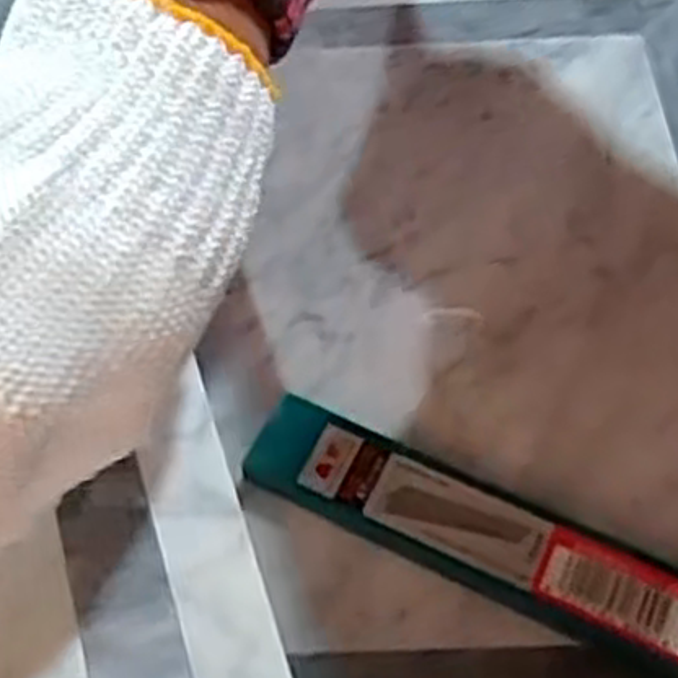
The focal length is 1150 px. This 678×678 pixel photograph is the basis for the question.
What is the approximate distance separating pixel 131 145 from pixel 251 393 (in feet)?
0.37

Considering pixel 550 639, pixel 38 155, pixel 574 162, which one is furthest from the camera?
pixel 574 162

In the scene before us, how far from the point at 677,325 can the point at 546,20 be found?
0.12m

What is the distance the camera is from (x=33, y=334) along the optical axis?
19.4cm

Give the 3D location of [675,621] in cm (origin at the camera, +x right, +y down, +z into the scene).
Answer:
(7.5, 6.2, 27.0)

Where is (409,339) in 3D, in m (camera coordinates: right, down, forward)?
(0.019, 0.000, 0.321)

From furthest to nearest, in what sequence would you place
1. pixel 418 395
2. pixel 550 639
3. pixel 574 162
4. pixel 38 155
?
pixel 574 162 → pixel 418 395 → pixel 550 639 → pixel 38 155

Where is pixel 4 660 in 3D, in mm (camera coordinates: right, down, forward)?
(-71, 67, 246)

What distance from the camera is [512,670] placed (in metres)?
0.28

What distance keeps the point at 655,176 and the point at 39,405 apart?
0.22 metres

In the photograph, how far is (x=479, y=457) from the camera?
303mm

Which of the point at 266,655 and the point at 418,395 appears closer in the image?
the point at 266,655

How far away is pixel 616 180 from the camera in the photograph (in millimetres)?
350

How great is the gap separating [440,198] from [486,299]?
38mm

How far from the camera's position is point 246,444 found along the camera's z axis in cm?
30.5

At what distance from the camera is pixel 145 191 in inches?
8.30

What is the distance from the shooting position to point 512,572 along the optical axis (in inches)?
10.93

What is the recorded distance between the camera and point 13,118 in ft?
0.69

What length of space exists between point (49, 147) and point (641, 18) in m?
0.25

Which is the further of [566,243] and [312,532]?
[566,243]

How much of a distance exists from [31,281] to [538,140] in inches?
8.19

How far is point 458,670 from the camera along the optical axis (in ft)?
0.91

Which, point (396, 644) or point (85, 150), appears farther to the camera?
point (396, 644)
